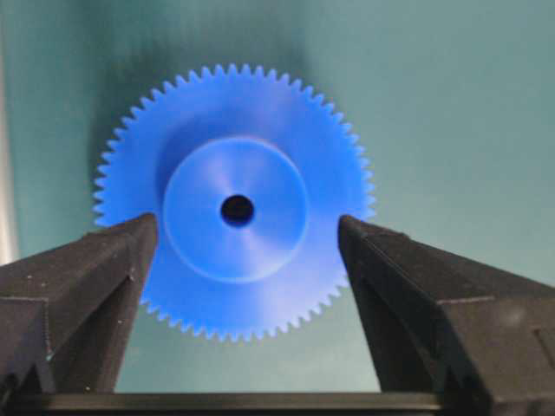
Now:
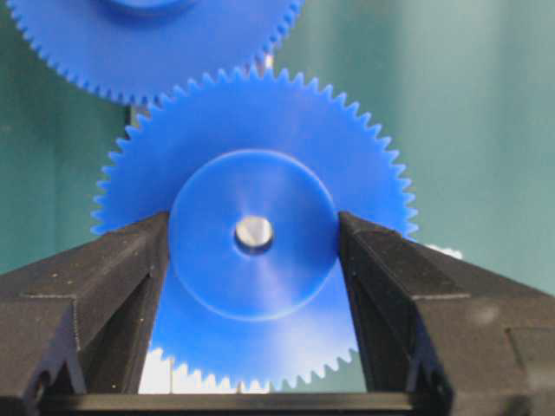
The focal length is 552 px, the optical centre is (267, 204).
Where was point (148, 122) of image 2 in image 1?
moved
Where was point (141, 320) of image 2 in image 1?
moved
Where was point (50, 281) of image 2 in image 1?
on the gripper
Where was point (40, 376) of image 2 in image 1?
on the gripper
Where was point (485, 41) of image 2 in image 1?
out of view
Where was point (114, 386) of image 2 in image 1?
on the gripper
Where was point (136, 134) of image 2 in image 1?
moved
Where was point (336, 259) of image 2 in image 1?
moved
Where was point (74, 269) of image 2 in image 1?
on the gripper
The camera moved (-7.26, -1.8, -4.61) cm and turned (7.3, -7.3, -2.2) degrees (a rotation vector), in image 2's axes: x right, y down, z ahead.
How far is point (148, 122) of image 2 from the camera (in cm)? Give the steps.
In image 1: it moved, so can't triangulate
Depth ≈ 16.0 cm
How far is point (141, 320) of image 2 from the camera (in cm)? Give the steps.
In image 1: it moved, so can't triangulate
Depth ≈ 13.4 cm
